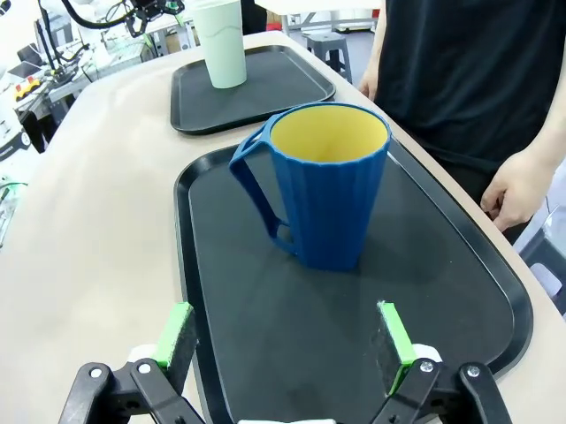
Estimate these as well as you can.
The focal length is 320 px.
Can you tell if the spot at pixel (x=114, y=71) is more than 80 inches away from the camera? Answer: No.
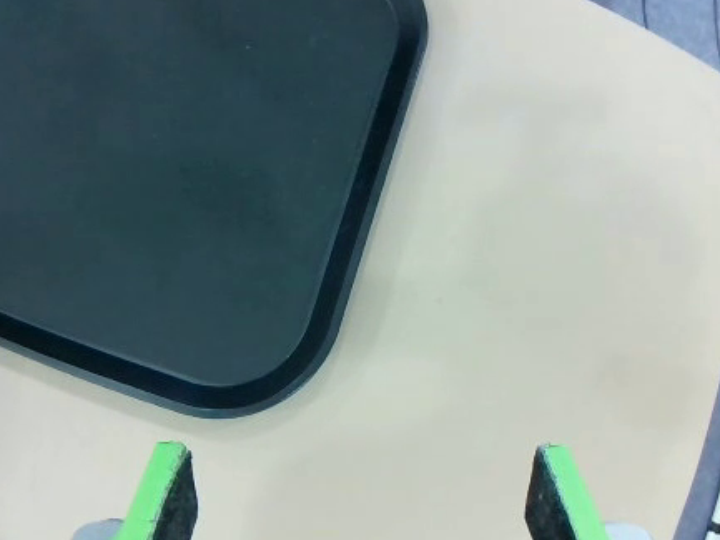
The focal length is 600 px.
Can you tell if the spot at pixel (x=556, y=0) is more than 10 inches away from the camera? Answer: Yes.
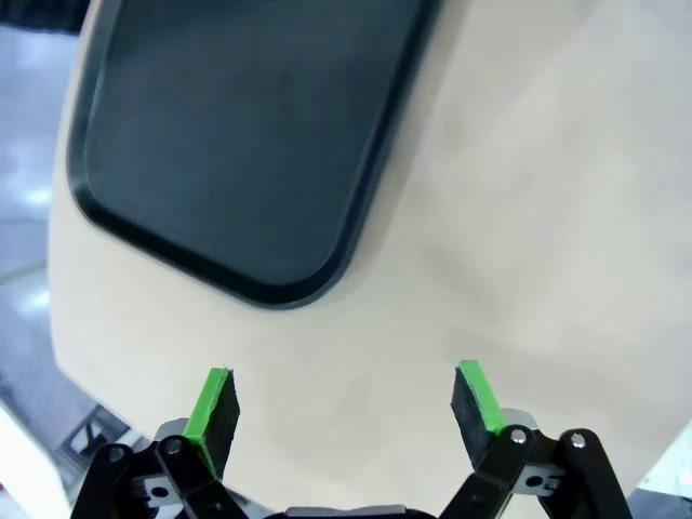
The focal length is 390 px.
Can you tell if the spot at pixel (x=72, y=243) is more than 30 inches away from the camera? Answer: No.
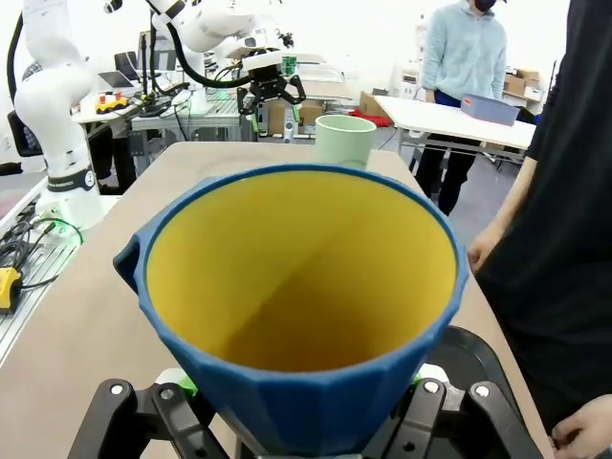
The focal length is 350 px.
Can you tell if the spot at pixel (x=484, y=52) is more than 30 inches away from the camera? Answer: Yes.
